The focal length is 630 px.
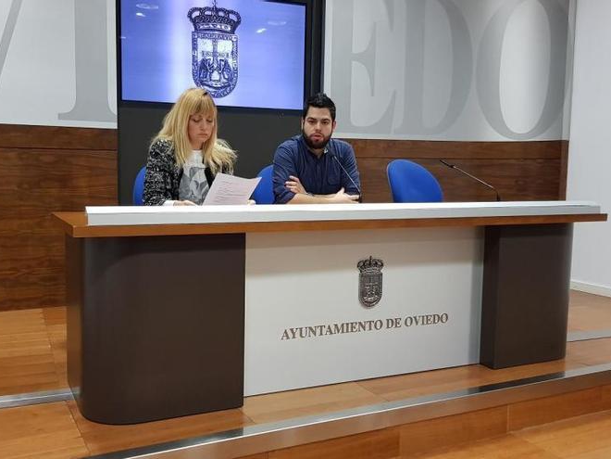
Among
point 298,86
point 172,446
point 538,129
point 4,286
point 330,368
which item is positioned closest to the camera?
point 172,446

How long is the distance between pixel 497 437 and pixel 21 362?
1923 mm

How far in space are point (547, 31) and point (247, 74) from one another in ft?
8.19

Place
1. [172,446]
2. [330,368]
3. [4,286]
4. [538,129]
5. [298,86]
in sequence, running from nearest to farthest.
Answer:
[172,446] < [330,368] < [4,286] < [298,86] < [538,129]

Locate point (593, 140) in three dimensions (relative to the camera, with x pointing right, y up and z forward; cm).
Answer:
(212, 65, 471)

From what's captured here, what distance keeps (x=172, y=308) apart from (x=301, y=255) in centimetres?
52

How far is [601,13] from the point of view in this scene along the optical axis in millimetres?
4595

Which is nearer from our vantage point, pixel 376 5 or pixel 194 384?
pixel 194 384

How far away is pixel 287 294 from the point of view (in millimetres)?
2242

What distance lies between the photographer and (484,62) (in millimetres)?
4881

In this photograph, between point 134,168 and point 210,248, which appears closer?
point 210,248

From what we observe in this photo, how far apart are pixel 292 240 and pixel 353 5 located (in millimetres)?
2641

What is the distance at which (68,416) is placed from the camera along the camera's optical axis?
2.02 metres

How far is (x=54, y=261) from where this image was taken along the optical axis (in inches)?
142

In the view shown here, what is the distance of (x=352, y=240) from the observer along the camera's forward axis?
2354 mm

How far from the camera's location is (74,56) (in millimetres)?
3515

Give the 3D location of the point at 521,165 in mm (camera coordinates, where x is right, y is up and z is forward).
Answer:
(1715, 507, 5061)

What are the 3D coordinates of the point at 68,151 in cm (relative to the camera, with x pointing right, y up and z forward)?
(-138, 45, 359)

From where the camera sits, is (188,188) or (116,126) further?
(116,126)

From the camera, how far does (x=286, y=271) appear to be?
2236mm

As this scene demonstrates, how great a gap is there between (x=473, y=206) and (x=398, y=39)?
7.63 feet

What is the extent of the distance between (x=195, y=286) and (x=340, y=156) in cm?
147

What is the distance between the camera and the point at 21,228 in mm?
3521
